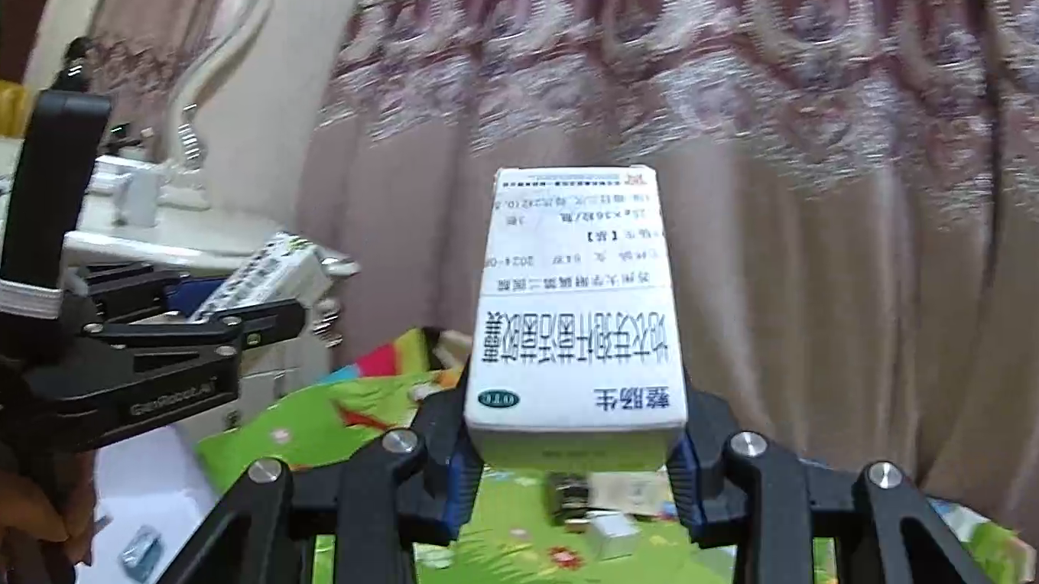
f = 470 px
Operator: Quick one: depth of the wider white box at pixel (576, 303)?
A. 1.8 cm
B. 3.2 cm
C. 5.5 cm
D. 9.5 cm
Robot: D
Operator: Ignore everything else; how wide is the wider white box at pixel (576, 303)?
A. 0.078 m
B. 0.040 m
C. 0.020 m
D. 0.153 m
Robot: B
